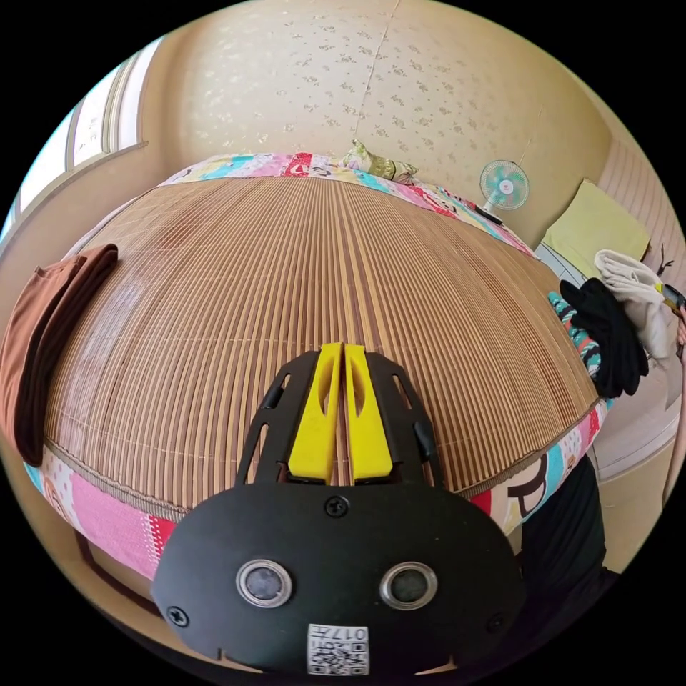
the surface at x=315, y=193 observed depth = 19 inches.
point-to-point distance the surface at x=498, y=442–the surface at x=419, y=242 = 17 inches.
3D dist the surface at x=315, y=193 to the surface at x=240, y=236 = 14 inches.
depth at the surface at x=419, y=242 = 17 inches.
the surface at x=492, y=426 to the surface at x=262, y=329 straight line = 11 inches.
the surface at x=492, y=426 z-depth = 7 inches.
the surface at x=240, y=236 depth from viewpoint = 11 inches.
